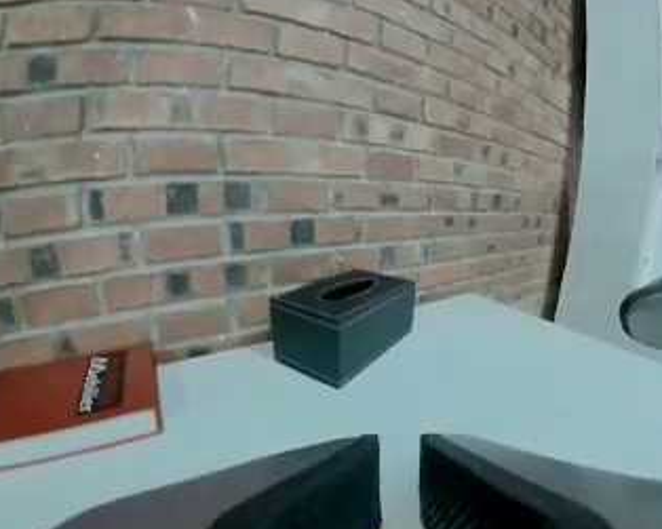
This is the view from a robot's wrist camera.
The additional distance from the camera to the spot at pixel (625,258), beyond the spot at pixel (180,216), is 0.309 m.
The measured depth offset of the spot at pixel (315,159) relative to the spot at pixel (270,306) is 0.074 m.
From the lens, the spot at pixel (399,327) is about 0.481 m away.
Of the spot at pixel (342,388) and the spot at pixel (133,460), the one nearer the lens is the spot at pixel (133,460).
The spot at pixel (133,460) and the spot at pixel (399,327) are 0.384 m apart.
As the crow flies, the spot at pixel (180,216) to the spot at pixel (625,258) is 1.149 m.
